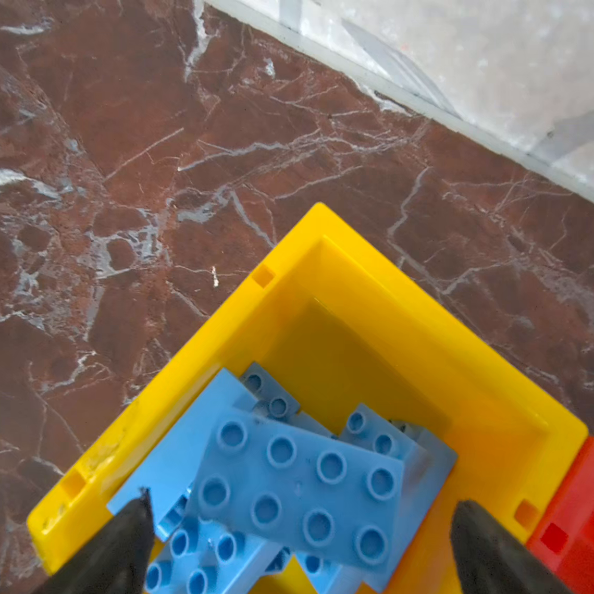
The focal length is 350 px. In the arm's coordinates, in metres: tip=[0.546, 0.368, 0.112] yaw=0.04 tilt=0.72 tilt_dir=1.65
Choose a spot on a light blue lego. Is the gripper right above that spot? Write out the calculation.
Light blue lego: pixel (295, 487)
Going straight down, the gripper lands at: (295, 500)
Error right in the picture ~ 0.000 m
Error up in the picture ~ 0.003 m
Picture right, in the arm's axes = (cos(yaw), sin(yaw)) = (cos(0.04), sin(0.04)) = (0.999, 0.040)
Picture up, in the arm's axes = (-sin(yaw), cos(yaw)) = (-0.040, 0.999)
Move = error right * picture right + error up * picture up = 0.000 * (0.999, 0.040) + 0.003 * (-0.040, 0.999) = (0.000, 0.003) m
Goal = tip + move = (0.546, 0.368) + (0.000, 0.003) = (0.546, 0.371) m
Distance to move = sqrt(0.000**2 + 0.003**2) = 0.003 m
Lined up (within 0.02 m)? 0.003 < 0.02, so yes
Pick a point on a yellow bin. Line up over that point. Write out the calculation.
Yellow bin: pixel (336, 322)
Going straight down, the gripper lands at: (295, 500)
Error right in the picture ~ 0.022 m
Error up in the picture ~ 0.071 m
Picture right, in the arm's axes = (cos(yaw), sin(yaw)) = (cos(0.04), sin(0.04)) = (0.999, 0.040)
Picture up, in the arm's axes = (-sin(yaw), cos(yaw)) = (-0.040, 0.999)
Move = error right * picture right + error up * picture up = 0.022 * (0.999, 0.040) + 0.071 * (-0.040, 0.999) = (0.019, 0.072) m
Goal = tip + move = (0.546, 0.368) + (0.019, 0.072) = (0.565, 0.440) m
Distance to move = sqrt(0.019**2 + 0.072**2) = 0.074 m
Lined up already (within 0.02 m)? 0.074 >= 0.02, so no
